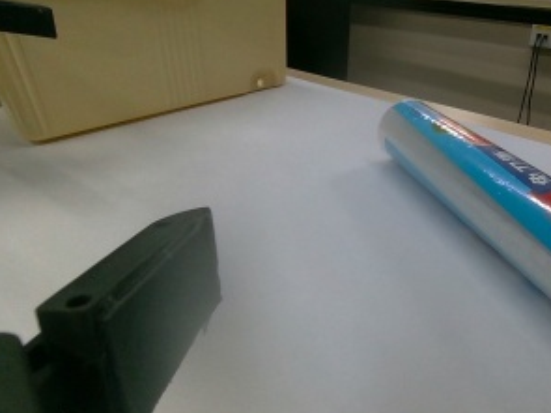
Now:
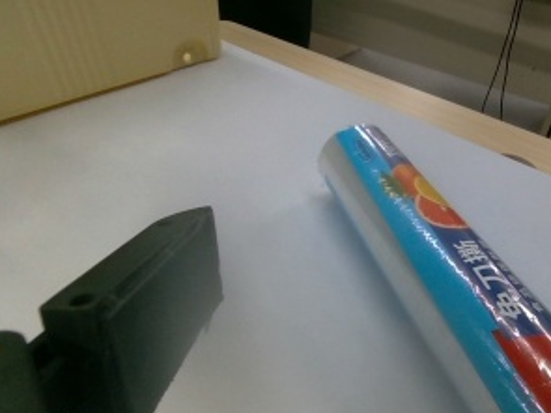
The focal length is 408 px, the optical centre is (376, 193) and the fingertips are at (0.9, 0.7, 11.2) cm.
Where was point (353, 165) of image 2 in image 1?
[408, 121]
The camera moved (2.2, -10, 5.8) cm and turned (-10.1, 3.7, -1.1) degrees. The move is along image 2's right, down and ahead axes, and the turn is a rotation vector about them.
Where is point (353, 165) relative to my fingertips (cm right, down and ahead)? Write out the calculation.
Same point in image 1: (408, 121)
Lens distortion: small
Corrected for the turn = (408, 121) rotated by (10.1, -3.7, 1.1) degrees = (385, 44)
Shift in y = 44 - 165 = -121 px
Pixels from centre = 44 - 193 = -149 px
Depth = (focal length × move down - pixels from centre × move ahead) / shift = (408 × (-10) - (-149) × 5.8) / (-121) = (-4080 - (-864.2)) / (-121) = -3215.8 / (-121) = 26.6 cm
Right of the camera = (x - centre x) × depth / focal length = (353 - 376) × 26.6 / 408 = -1.5 cm
Down from the camera = (y - centre y) × depth / focal length = (165 - 193) × 26.6 / 408 = -1.8 cm
Offset = (right, down, depth) - fingertips = (-1.5, -1.8, 26.6) - (0.9, 0.7, 11.2) = (-2.4, -2.5, 15.4) cm
Is that point where the fingertips would close? no
